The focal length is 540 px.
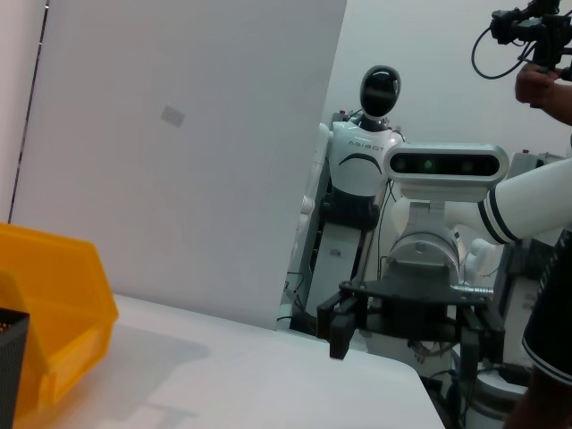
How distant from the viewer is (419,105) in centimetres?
246.5

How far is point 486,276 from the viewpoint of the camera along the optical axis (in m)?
2.341

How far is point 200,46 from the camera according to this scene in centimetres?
73.4

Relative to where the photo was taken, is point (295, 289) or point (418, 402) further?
point (295, 289)

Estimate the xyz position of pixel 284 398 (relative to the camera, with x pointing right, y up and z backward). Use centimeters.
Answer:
(0.5, -17.9, -53.8)

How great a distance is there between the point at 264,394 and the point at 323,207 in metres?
1.809

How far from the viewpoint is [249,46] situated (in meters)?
0.732

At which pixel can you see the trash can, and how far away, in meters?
[54,304], 0.480 meters

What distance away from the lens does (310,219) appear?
2.405 meters

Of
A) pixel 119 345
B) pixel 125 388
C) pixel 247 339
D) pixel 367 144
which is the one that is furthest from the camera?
pixel 367 144

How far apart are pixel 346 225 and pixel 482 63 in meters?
0.949

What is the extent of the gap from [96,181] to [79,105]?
0.105 meters

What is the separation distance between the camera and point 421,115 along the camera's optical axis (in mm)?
2471

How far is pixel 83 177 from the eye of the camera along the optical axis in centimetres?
75.3

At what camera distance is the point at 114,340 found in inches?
23.29

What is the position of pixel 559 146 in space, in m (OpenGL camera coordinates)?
(1.247, 0.316, -2.459)

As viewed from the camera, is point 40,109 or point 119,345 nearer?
point 119,345

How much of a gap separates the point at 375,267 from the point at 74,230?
181.3cm
